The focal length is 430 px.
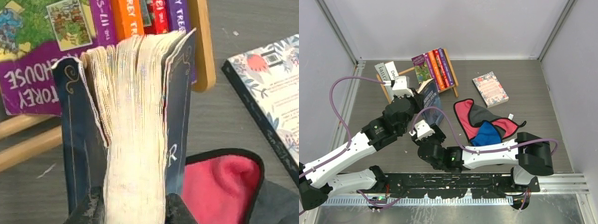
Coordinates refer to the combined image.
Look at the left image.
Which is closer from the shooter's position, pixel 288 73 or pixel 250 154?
pixel 250 154

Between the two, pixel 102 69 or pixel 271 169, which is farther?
pixel 271 169

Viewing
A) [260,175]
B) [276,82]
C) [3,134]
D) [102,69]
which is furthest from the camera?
[276,82]

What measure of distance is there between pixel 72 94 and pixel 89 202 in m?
0.05

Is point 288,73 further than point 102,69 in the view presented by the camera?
Yes

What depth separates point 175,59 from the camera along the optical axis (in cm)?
17.8

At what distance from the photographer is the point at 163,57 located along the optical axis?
171 mm

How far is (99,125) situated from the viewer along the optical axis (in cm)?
15.2

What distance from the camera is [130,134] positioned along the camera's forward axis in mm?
145

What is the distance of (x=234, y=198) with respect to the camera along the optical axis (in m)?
0.49

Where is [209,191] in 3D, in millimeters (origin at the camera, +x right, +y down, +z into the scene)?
(68, 91, 488)

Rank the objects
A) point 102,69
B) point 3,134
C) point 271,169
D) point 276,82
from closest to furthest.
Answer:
point 102,69 < point 3,134 < point 271,169 < point 276,82

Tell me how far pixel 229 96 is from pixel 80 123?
440 millimetres

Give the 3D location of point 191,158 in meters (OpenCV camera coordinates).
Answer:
(0.049, 0.055, 0.501)

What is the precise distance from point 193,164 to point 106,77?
354 mm

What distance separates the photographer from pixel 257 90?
1.869 ft

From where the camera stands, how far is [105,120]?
15.1cm

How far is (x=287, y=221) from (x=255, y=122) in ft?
0.46

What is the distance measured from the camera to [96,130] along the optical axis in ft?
0.51

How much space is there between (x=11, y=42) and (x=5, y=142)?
108 mm

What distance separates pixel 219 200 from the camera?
0.48 metres

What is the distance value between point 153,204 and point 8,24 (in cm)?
31.1

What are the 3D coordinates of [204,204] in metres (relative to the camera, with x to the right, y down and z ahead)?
(0.061, 0.103, 0.477)
